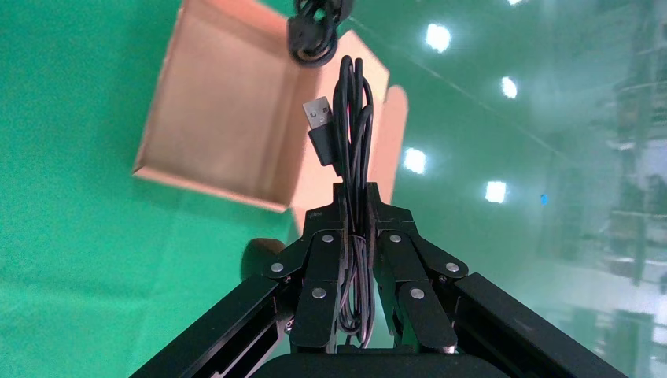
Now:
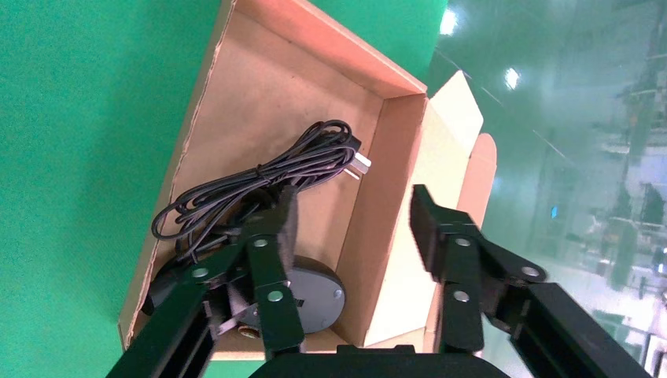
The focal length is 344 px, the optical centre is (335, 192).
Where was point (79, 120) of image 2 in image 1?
[110, 63]
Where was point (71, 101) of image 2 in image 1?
[106, 53]
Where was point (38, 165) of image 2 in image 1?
[90, 85]
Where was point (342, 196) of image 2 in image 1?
[278, 121]
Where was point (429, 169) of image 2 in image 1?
hidden
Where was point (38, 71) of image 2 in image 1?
[89, 37]
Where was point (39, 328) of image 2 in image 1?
[92, 174]
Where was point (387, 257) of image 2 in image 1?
[304, 152]
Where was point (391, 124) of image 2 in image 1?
[307, 73]
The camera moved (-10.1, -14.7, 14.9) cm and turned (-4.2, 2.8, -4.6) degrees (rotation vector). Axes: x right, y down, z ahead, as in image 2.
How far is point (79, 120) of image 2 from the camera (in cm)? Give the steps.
In image 1: (110, 63)
Lens distortion: small
Without the rotation = (110, 63) rotated by (4.2, -2.8, 4.6) degrees = (90, 8)
Shift in y = 8 − 120 = -112 px
Pixels from centre = 8 − 192 = -184 px
Depth = (focal length × move down − pixels from centre × move ahead) ÷ shift = (344 × (-14.7) − (-184) × 14.9) ÷ (-112) = (-5056.8 − (-2741.6)) ÷ (-112) = -2315.2 ÷ (-112) = 20.7 cm
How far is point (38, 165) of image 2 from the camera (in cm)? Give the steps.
In image 1: (90, 85)
Lens distortion: small
Without the rotation = (90, 85) rotated by (4.2, -2.8, 4.6) degrees = (67, 30)
Shift in y = 30 − 165 = -135 px
Pixels from centre = 30 − 192 = -162 px
Depth = (focal length × move down − pixels from centre × move ahead) ÷ shift = (344 × (-14.7) − (-162) × 14.9) ÷ (-135) = (-5056.8 − (-2413.8)) ÷ (-135) = -2643 ÷ (-135) = 19.6 cm
